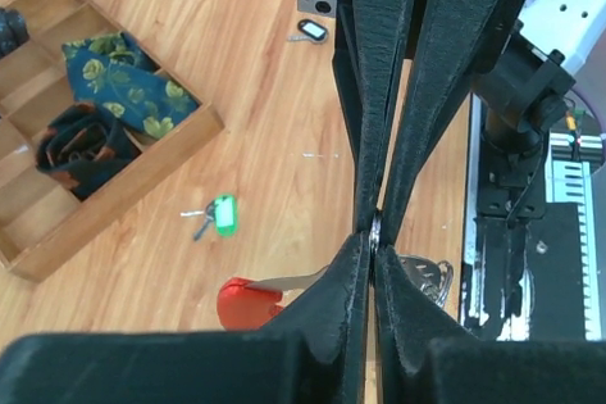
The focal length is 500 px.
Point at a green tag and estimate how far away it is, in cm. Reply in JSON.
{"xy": [224, 204], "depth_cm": 54.6}
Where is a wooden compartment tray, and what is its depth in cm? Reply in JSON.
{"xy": [30, 219], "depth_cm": 55.4}
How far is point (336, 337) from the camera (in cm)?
7.8
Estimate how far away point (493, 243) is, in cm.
51.3
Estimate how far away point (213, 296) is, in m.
0.51
